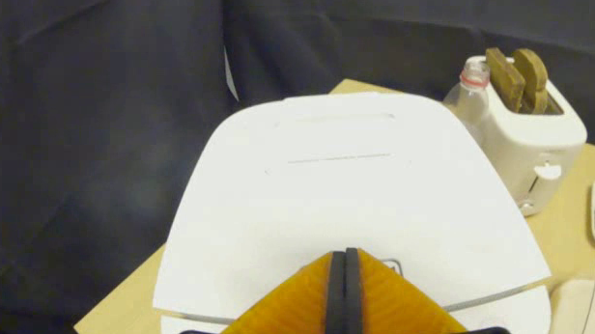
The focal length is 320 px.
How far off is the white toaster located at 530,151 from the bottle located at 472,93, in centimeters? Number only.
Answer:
10.8
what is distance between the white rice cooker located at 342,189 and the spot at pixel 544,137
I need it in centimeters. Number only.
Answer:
26.3
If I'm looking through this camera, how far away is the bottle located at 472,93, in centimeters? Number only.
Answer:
31.8
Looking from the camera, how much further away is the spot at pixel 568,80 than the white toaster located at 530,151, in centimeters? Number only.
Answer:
17.2
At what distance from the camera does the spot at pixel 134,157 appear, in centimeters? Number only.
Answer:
72.8
